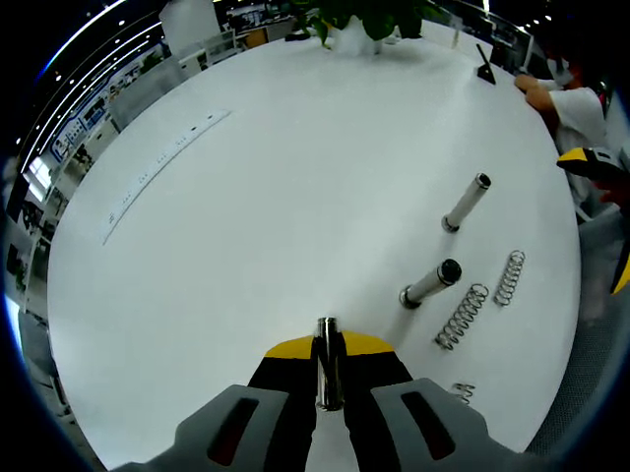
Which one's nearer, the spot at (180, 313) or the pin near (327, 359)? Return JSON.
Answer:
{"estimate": "pin near (327, 359)"}
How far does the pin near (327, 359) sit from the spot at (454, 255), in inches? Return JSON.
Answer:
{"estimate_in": 4.8}
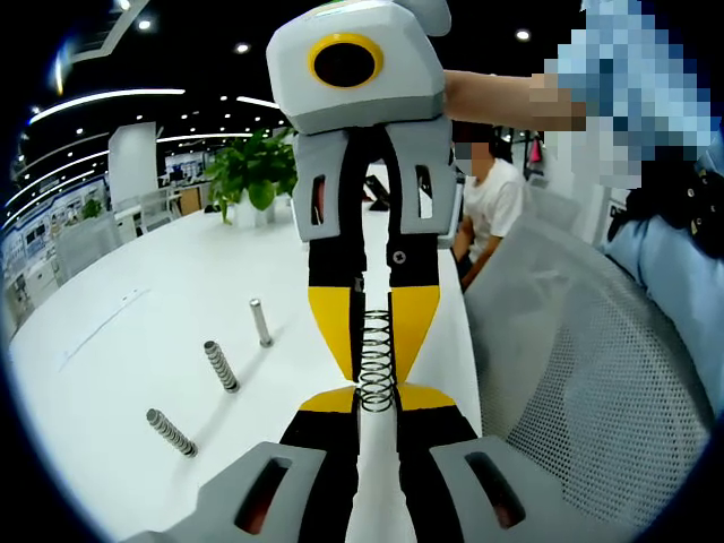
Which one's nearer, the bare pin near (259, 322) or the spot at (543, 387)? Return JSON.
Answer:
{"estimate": "spot at (543, 387)"}
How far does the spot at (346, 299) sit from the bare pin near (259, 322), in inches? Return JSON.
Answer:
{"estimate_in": 6.9}
